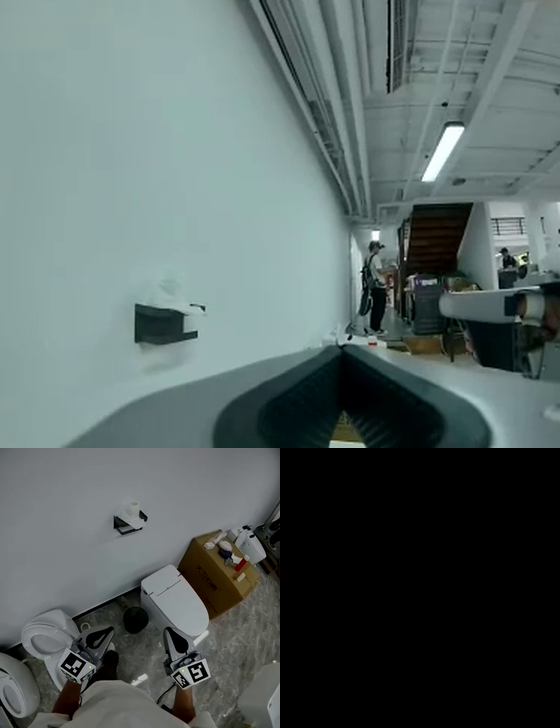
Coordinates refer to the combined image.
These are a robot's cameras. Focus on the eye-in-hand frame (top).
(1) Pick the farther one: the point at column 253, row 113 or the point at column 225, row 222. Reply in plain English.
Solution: The point at column 253, row 113 is more distant.
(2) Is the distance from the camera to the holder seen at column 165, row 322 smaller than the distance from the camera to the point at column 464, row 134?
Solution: Yes.
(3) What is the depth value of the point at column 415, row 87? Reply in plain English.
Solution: Roughly 1.67 m.
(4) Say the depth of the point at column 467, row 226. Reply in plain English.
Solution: Close to 3.64 m.
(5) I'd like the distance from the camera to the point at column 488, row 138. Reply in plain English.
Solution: About 1.94 m.
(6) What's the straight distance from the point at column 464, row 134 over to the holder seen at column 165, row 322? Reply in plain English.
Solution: Looks like 2.79 m.
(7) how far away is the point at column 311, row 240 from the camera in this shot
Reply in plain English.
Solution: Somewhere near 2.01 m.
